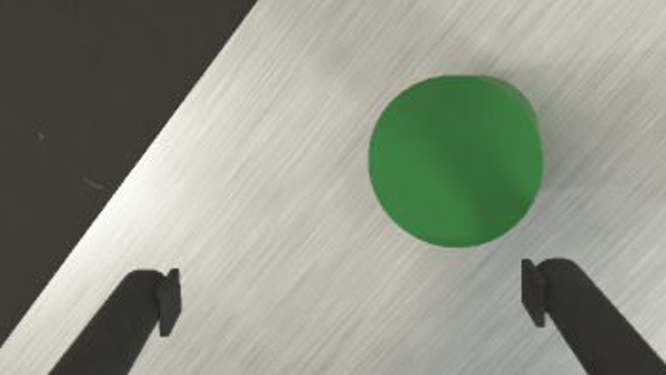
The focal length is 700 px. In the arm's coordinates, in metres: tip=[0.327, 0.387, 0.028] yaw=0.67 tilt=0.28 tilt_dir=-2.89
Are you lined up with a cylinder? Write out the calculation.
Cylinder: at (457, 158)
Going straight down, the gripper lands at: (417, 208)
Gap right in the image ≈ 0.025 m
Gap up in the image ≈ 0.029 m
Image right, in the arm's axes = (cos(yaw), sin(yaw)) = (cos(0.67), sin(0.67)) = (0.784, 0.621)
Image up, in the arm's axes = (-sin(yaw), cos(yaw)) = (-0.621, 0.784)
Move = gap right × image right + gap up × image up = 0.025 × (0.784, 0.621) + 0.029 × (-0.621, 0.784) = (0.002, 0.038) m
New position = tip + move = (0.327, 0.387) + (0.002, 0.038) = (0.329, 0.425) m
Distance to move = √(0.002² + 0.038²) = 0.038 m
Lined up (within 0.02 m)? 0.038 ≥ 0.02, so no
